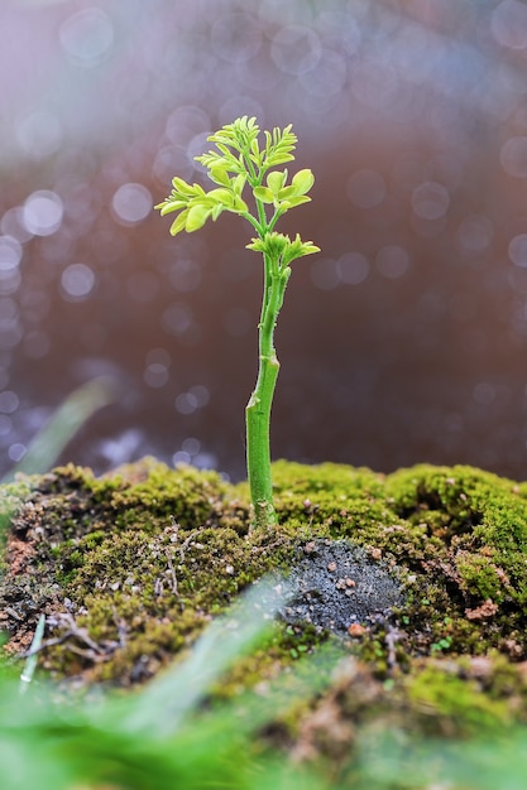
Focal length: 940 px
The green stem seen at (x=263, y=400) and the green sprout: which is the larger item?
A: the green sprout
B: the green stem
A
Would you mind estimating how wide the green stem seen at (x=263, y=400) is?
0.5 cm
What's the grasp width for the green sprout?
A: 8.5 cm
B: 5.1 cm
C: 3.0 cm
C
